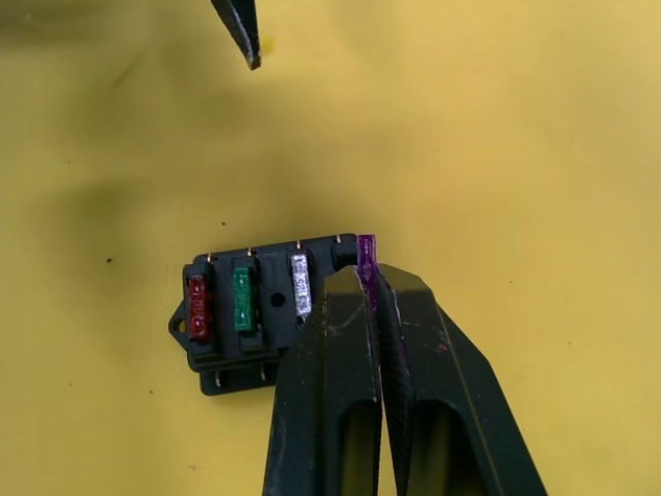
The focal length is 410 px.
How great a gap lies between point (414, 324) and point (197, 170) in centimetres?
14.1

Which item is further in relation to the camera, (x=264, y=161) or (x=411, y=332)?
(x=264, y=161)

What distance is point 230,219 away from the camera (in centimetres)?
17.5

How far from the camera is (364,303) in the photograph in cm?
7.6

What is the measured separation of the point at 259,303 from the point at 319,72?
121mm

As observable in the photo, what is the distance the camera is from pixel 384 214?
17.8 cm

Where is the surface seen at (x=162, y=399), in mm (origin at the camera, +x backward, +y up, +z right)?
(-152, -57, -63)

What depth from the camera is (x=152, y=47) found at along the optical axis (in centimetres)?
20.0

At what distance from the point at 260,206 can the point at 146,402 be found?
89mm

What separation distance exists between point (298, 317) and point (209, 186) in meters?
0.076

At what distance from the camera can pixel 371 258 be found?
0.100 m

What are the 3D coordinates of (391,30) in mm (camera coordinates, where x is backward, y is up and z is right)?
(-212, 115, 32)

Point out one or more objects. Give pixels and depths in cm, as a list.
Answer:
- purple blade fuse (367, 264): 9.7 cm

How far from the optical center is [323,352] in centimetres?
6.7

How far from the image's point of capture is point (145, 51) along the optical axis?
0.199 meters

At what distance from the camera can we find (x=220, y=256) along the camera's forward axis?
15.5 centimetres

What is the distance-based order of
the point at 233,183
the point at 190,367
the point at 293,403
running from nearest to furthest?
the point at 293,403, the point at 190,367, the point at 233,183

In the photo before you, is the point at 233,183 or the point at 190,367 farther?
the point at 233,183
